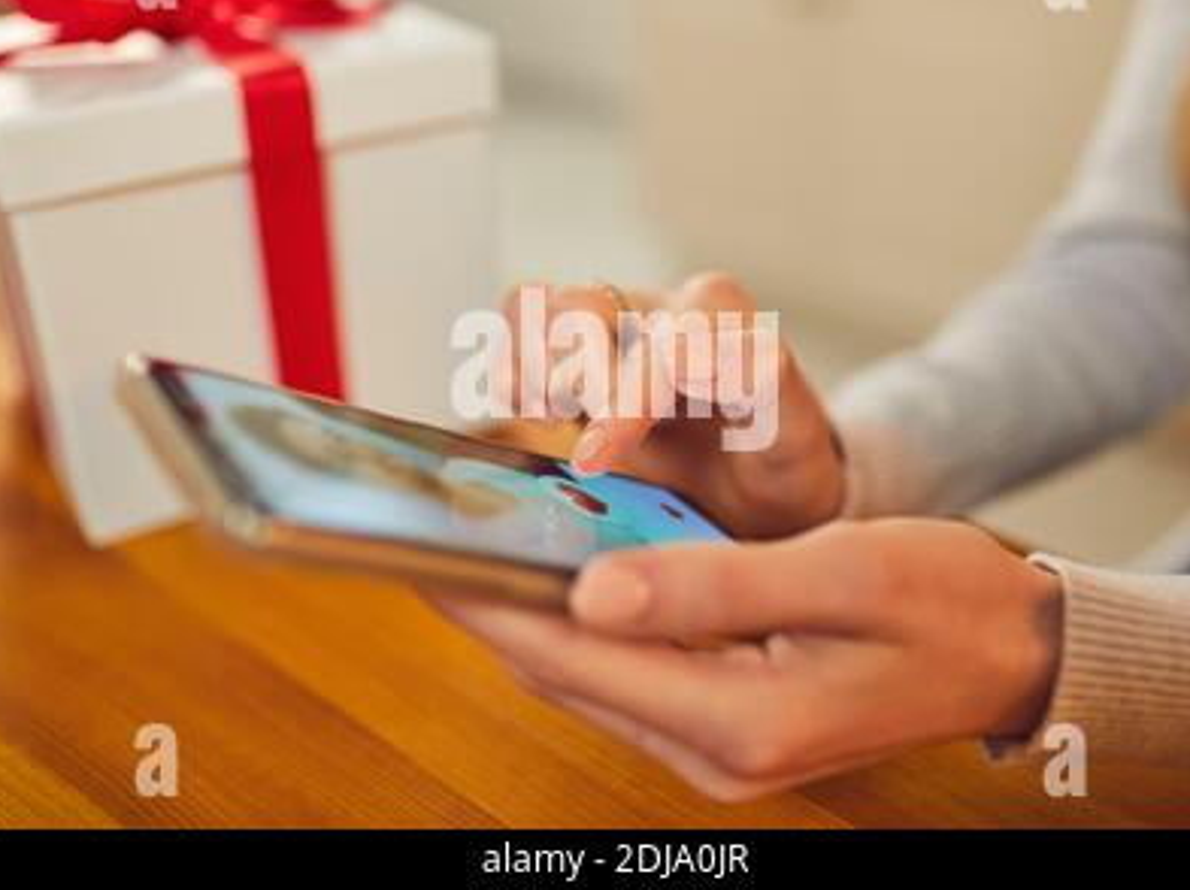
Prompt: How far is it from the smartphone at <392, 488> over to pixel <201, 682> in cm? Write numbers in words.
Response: eighteen centimetres

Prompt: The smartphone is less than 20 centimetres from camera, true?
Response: no

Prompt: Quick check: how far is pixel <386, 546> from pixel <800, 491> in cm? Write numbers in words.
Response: twenty-two centimetres

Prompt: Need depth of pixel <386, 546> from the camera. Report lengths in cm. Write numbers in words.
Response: forty-four centimetres

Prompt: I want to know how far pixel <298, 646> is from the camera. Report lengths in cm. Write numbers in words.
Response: sixty-three centimetres

